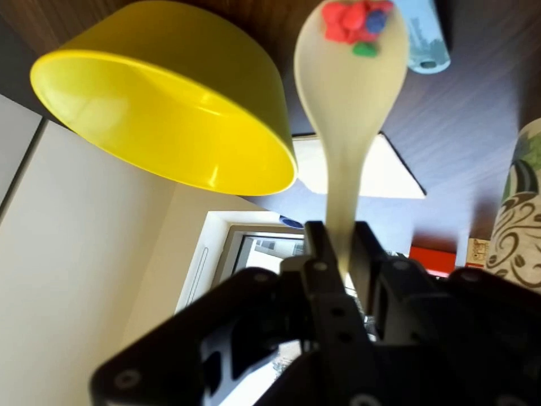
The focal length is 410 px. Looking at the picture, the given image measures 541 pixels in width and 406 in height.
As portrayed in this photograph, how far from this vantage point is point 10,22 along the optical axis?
32.2 cm

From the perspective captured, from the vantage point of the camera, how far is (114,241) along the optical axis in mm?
1704

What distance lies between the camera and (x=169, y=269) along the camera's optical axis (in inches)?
64.85

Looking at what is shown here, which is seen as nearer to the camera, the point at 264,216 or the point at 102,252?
the point at 264,216

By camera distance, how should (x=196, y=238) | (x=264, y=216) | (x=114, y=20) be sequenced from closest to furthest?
(x=114, y=20) → (x=264, y=216) → (x=196, y=238)

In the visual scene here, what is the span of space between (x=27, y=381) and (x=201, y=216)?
86.6cm

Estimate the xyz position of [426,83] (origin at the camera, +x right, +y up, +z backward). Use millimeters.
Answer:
(95, 73, -256)

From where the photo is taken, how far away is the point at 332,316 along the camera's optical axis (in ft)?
0.314

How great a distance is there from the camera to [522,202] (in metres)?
0.238

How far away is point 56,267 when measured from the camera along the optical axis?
5.105 ft

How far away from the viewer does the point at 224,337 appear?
98mm

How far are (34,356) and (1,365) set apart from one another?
101 mm

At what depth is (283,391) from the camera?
82mm

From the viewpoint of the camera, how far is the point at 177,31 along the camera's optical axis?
219 mm

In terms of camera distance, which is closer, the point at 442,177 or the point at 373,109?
the point at 373,109

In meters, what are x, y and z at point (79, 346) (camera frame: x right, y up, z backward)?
(-0.750, -0.564, -1.605)

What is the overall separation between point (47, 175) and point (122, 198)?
11.79 inches

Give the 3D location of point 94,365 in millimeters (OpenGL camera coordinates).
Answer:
(-706, -654, -1642)

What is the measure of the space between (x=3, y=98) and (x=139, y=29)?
1.547m

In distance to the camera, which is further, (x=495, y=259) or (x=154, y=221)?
(x=154, y=221)

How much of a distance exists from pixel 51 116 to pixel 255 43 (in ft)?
4.784

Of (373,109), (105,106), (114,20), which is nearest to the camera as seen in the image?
(373,109)

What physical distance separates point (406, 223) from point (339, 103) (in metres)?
0.402
